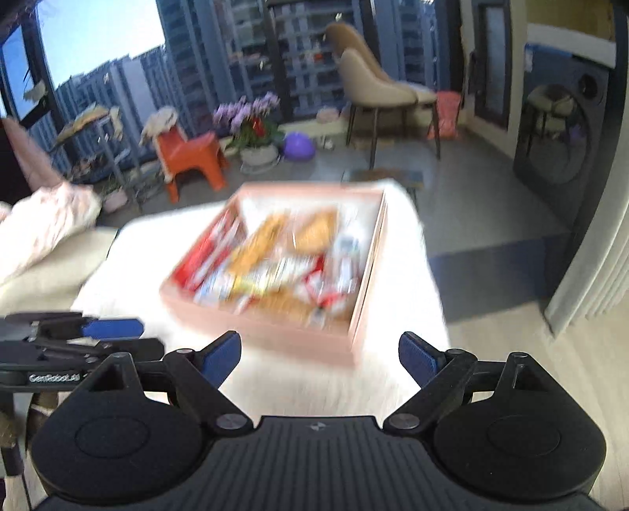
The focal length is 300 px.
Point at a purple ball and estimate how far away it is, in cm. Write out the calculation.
Location: (299, 146)
Edges: (283, 146), (315, 146)
Size in pixels = 315 − 283 = 32 px
Actual size ≈ 20.5 cm
Depth = focal length × actual size / size in pixels = 300 × 20.5 / 32 = 192.2 cm
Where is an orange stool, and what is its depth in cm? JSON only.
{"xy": [189, 157], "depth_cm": 162.0}
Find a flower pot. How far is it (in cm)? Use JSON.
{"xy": [256, 134], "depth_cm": 172.5}
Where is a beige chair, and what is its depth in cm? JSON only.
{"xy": [377, 87], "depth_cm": 127.6}
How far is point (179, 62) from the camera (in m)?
1.663
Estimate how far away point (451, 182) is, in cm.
139.7
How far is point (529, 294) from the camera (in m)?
0.827
